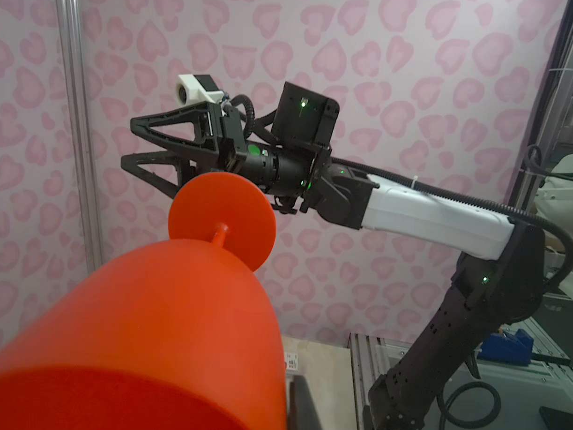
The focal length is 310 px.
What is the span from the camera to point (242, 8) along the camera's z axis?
0.666 metres

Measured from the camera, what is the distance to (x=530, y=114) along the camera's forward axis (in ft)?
2.141

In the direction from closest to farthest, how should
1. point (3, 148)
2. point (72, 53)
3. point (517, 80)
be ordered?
point (3, 148)
point (517, 80)
point (72, 53)

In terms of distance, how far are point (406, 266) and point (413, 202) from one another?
0.467m

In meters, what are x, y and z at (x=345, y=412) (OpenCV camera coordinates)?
(0.118, 0.377, 0.643)

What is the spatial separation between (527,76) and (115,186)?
965mm

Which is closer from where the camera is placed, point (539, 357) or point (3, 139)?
point (3, 139)

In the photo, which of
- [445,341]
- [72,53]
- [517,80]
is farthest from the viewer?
[72,53]

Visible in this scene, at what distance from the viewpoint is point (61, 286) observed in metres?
0.782

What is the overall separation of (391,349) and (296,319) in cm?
26.0

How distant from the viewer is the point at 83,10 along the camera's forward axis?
0.690m

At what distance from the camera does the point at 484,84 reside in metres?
0.650

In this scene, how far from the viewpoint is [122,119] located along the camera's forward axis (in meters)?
0.761

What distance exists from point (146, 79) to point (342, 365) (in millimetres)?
780

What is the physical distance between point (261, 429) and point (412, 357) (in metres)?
0.489

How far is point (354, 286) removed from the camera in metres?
0.828

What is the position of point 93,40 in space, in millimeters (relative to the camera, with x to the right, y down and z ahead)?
(-441, -372, 709)

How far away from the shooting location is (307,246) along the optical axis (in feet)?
2.666

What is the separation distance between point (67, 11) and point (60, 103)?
0.600 feet

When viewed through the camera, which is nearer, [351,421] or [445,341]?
[445,341]

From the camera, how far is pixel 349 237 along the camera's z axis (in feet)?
2.597

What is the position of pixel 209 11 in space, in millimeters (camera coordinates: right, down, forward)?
(-166, -407, 673)
